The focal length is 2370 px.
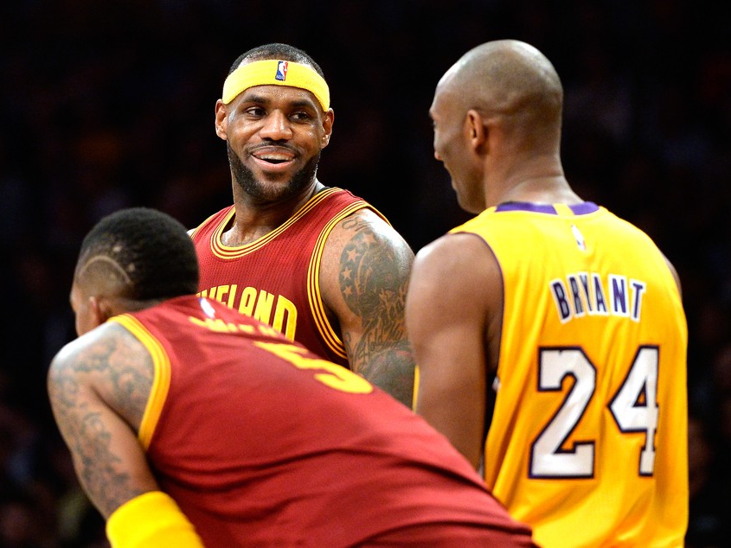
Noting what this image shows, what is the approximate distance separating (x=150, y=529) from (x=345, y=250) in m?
3.28

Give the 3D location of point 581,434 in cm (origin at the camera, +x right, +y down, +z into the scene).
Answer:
(49, 36, 539)

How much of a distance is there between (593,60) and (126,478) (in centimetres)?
1007

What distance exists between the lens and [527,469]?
5.43 m

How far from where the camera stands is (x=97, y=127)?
54.8 feet

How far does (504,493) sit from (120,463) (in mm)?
1012

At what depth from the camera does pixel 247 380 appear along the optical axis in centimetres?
498

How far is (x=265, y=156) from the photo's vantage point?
8485mm

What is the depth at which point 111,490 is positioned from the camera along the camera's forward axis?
16.0ft

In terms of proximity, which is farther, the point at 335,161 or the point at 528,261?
the point at 335,161

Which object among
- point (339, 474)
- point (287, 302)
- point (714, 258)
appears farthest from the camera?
point (714, 258)

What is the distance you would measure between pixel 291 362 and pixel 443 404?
1.42ft

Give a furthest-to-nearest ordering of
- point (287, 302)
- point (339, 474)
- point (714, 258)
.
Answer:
point (714, 258) → point (287, 302) → point (339, 474)

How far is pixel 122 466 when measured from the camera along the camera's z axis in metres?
4.86

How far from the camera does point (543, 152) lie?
5937mm

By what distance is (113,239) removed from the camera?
541cm

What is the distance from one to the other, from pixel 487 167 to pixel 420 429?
42.3 inches

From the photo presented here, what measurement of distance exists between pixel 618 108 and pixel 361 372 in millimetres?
7133

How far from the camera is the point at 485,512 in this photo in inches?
191

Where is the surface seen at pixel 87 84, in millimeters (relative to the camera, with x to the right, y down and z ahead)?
(-2006, -1372, 17144)

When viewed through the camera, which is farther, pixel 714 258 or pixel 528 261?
pixel 714 258

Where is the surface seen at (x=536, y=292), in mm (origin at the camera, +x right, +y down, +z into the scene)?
(392, 43, 5425)
